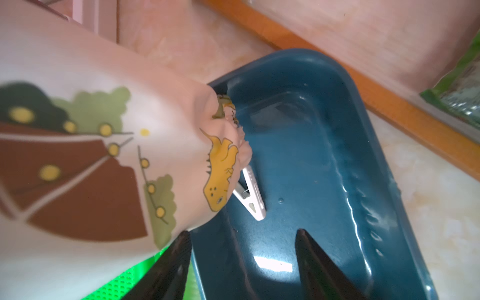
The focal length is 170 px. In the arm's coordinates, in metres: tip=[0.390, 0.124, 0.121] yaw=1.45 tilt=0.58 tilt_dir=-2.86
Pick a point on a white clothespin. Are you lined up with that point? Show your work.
White clothespin: at (253, 197)
Going straight down, the gripper lands at: (264, 197)
Offset right in the image ≈ -0.010 m
Offset up in the image ≈ 0.003 m
Image right, in the arm's axes = (cos(yaw), sin(yaw)) = (cos(1.45), sin(1.45)) = (0.121, 0.993)
Image up, in the arm's axes = (-sin(yaw), cos(yaw)) = (-0.993, 0.121)
Move = offset right · image right + offset up · image up = -0.010 · (0.121, 0.993) + 0.003 · (-0.993, 0.121) = (-0.004, -0.010) m
Goal = tip + move = (0.390, 0.124) + (-0.004, -0.010) = (0.386, 0.114) m
Length of the move = √((-0.004)² + (-0.010)²) = 0.011 m
Lined up (within 0.02 m)? 0.011 < 0.02, so yes
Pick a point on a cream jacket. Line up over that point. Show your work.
Cream jacket: at (156, 103)
Going straight down, the gripper lands at: (264, 197)
Offset right in the image ≈ -0.031 m
Offset up in the image ≈ 0.066 m
Image right, in the arm's axes = (cos(yaw), sin(yaw)) = (cos(1.45), sin(1.45)) = (0.121, 0.993)
Image up, in the arm's axes = (-sin(yaw), cos(yaw)) = (-0.993, 0.121)
Move = offset right · image right + offset up · image up = -0.031 · (0.121, 0.993) + 0.066 · (-0.993, 0.121) = (-0.069, -0.023) m
Goal = tip + move = (0.390, 0.124) + (-0.069, -0.023) = (0.321, 0.101) m
Length of the move = √((-0.069)² + (-0.023)²) = 0.073 m
Lined up already (within 0.02 m)? 0.073 ≥ 0.02, so no
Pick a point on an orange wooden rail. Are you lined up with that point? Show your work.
Orange wooden rail: at (389, 103)
Going straight down, the gripper lands at: (264, 197)
Offset right in the image ≈ 0.117 m
Offset up in the image ≈ 0.090 m
Image right, in the arm's axes = (cos(yaw), sin(yaw)) = (cos(1.45), sin(1.45)) = (0.121, 0.993)
Image up, in the arm's axes = (-sin(yaw), cos(yaw)) = (-0.993, 0.121)
Move = offset right · image right + offset up · image up = 0.117 · (0.121, 0.993) + 0.090 · (-0.993, 0.121) = (-0.075, 0.127) m
Goal = tip + move = (0.390, 0.124) + (-0.075, 0.127) = (0.315, 0.251) m
Length of the move = √((-0.075)² + 0.127²) = 0.147 m
Lined up (within 0.02 m)? 0.147 ≥ 0.02, so no
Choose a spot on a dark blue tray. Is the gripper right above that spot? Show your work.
Dark blue tray: at (363, 145)
Going straight down, the gripper lands at: (264, 197)
Offset right in the image ≈ 0.082 m
Offset up in the image ≈ 0.052 m
Image right, in the arm's axes = (cos(yaw), sin(yaw)) = (cos(1.45), sin(1.45)) = (0.121, 0.993)
Image up, in the arm's axes = (-sin(yaw), cos(yaw)) = (-0.993, 0.121)
Move = offset right · image right + offset up · image up = 0.082 · (0.121, 0.993) + 0.052 · (-0.993, 0.121) = (-0.042, 0.088) m
Goal = tip + move = (0.390, 0.124) + (-0.042, 0.088) = (0.348, 0.212) m
Length of the move = √((-0.042)² + 0.088²) = 0.098 m
Lined up (within 0.02 m)? 0.098 ≥ 0.02, so no
